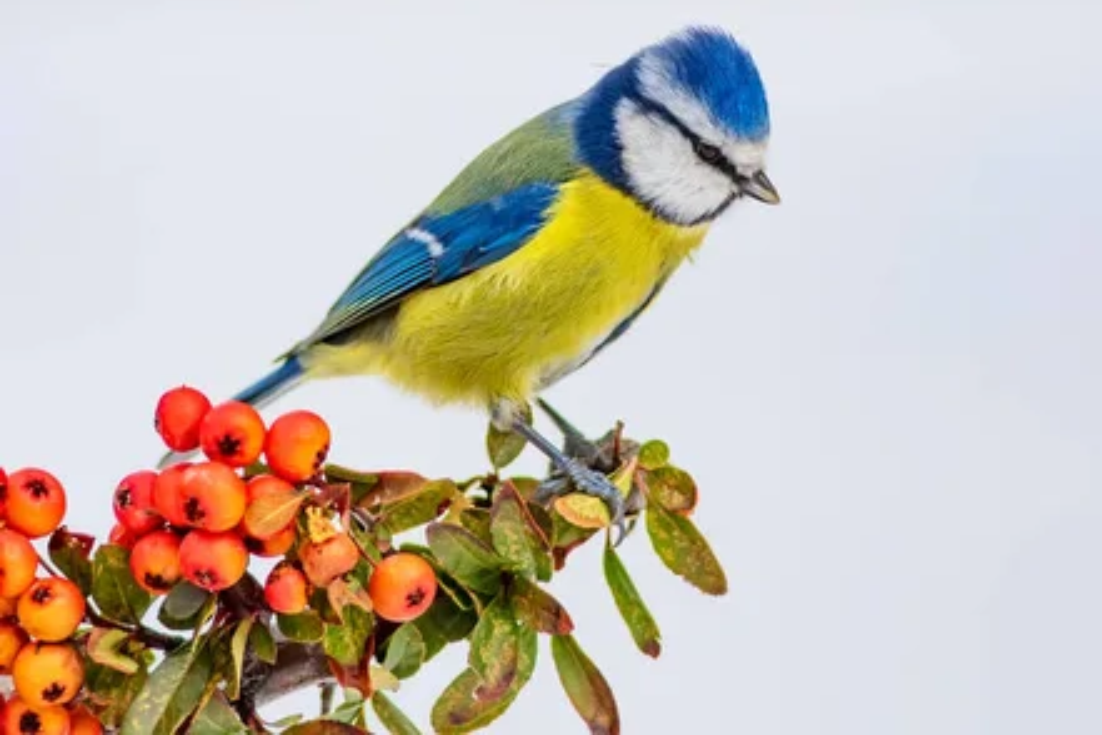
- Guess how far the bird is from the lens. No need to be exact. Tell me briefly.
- Around 49 centimeters.
